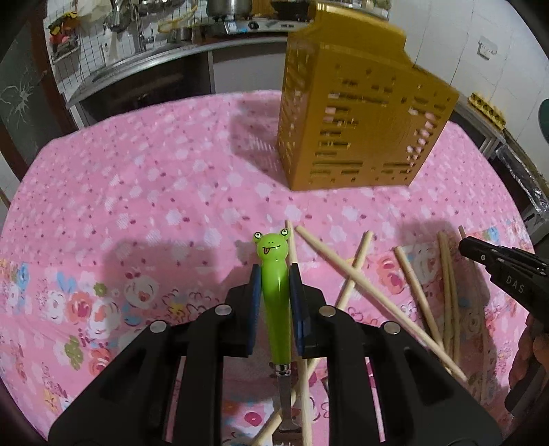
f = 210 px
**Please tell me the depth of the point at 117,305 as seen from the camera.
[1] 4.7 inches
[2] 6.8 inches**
[1] 4.7 inches

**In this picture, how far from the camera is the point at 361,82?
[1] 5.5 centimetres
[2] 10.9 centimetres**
[2] 10.9 centimetres

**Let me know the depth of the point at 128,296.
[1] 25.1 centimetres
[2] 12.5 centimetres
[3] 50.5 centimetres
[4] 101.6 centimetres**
[2] 12.5 centimetres

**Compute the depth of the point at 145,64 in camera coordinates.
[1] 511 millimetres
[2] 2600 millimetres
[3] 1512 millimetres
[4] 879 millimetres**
[1] 511 millimetres

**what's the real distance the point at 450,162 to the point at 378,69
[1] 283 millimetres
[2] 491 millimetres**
[1] 283 millimetres

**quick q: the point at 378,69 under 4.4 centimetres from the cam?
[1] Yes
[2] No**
[2] No

